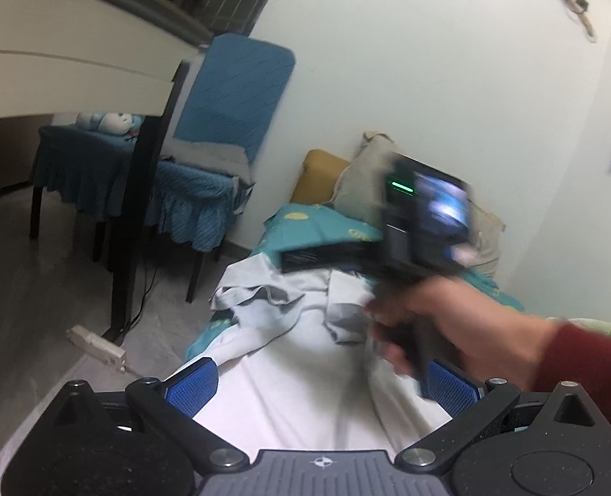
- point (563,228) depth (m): 1.125
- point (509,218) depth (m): 1.281
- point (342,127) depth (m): 1.233
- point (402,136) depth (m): 1.225
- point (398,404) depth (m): 0.319
